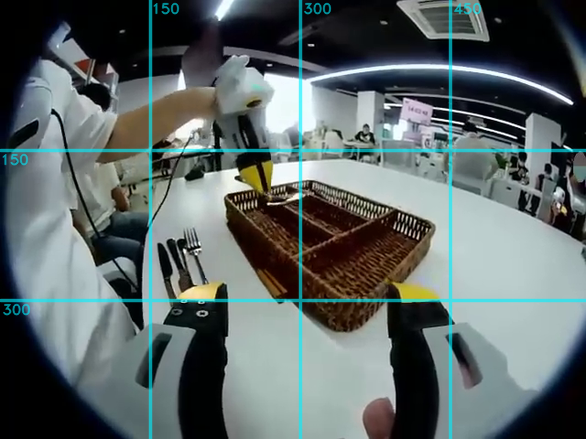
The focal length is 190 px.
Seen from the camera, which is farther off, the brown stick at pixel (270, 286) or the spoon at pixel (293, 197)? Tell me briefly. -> Probably the spoon.
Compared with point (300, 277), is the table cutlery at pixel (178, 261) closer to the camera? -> No.
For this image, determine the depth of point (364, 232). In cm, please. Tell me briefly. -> Maybe 30 centimeters.
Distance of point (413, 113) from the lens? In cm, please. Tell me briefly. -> Estimated at 235 centimeters.
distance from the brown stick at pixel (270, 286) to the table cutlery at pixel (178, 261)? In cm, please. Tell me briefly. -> Around 16 centimeters.
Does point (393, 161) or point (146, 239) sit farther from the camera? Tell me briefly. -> Point (393, 161), it's more distant.
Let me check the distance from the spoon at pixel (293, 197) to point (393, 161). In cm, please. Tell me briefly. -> About 187 centimeters, straight-line.
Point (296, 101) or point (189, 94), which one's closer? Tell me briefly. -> Point (189, 94) is the nearer one.
